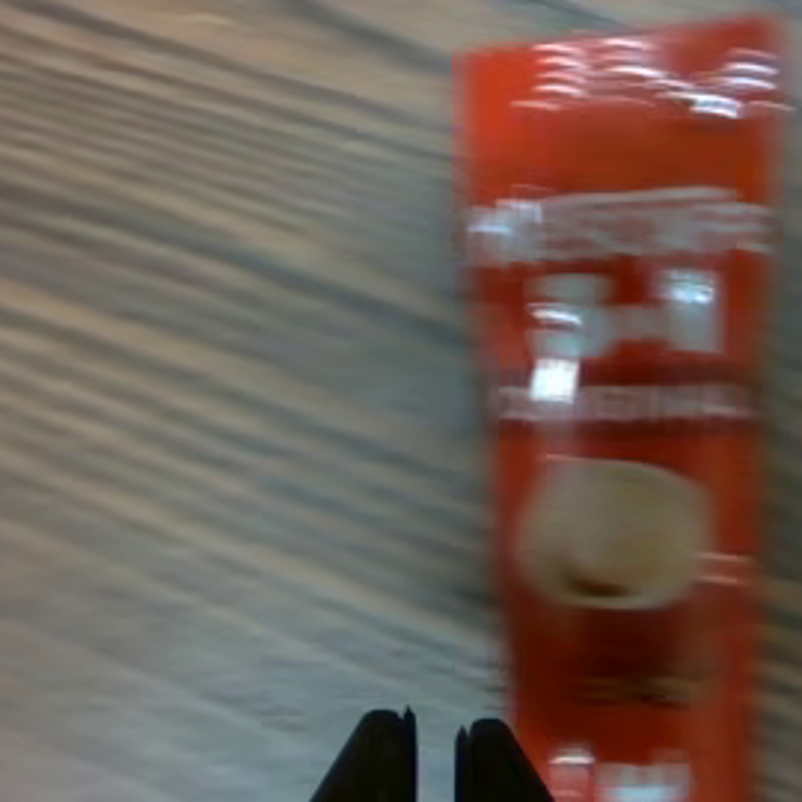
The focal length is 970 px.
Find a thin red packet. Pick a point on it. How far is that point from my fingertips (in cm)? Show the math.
Where the fingertips would meet: pixel (441, 765), depth ≈ 9.5 cm
Thin red packet: pixel (619, 120), depth ≈ 10.2 cm
Ahead = object depth − fingertip depth = 10.2 − 9.5 = 0.7 cm
Right of the fingertips ≈ 1.9 cm
Down from the fingertips ≈ -6.6 cm
Distance = √(ahead² + right² + down²) = √(0.7² + 1.9² + (-6.6)²) = 6.9 cm
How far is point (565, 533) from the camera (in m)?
0.108
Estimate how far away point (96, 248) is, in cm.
12.0
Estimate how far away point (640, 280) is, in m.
0.102
